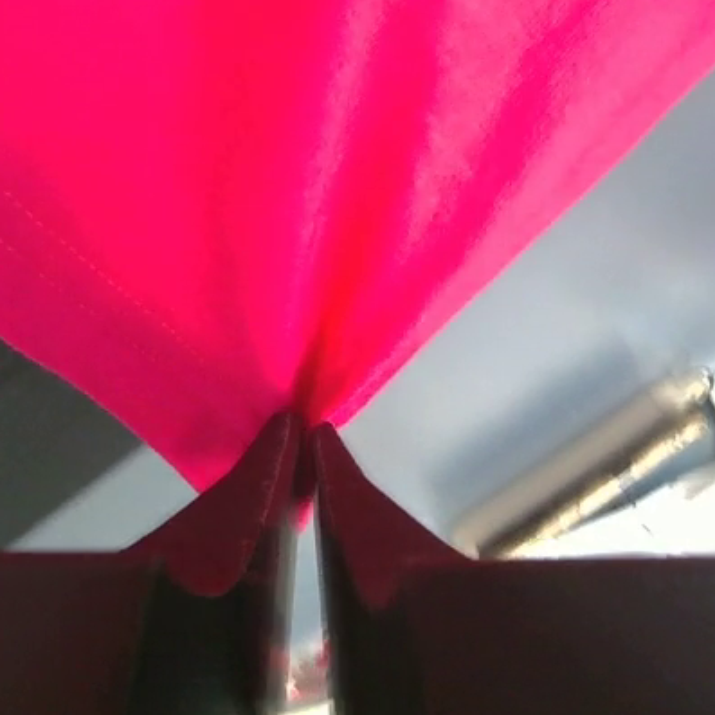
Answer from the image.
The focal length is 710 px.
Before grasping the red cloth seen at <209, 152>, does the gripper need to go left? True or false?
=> true
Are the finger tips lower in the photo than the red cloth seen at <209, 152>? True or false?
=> true
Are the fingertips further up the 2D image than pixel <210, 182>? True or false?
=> false
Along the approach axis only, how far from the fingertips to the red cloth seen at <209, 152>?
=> around 2.6 centimetres
